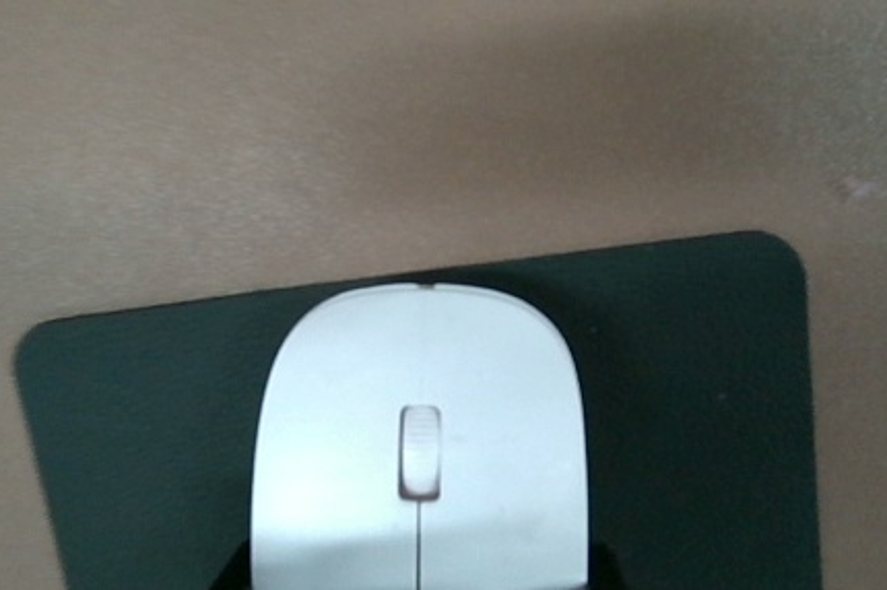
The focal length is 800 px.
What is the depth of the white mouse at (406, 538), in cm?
12.9
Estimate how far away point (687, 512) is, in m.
0.164
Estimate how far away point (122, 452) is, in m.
0.166
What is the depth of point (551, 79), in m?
0.152
